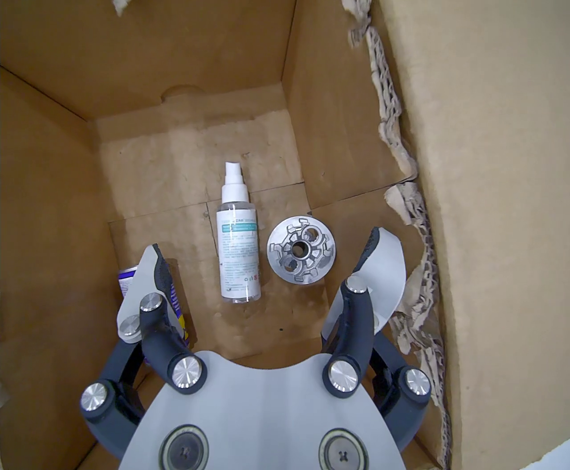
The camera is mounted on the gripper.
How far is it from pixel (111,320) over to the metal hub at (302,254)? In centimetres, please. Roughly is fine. 19 centimetres
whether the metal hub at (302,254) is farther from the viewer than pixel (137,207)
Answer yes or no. No
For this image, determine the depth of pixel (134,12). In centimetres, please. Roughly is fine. 12 centimetres
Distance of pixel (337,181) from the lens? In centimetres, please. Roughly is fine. 15 centimetres
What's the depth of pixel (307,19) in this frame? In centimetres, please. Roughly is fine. 13 centimetres
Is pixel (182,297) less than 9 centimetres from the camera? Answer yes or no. No
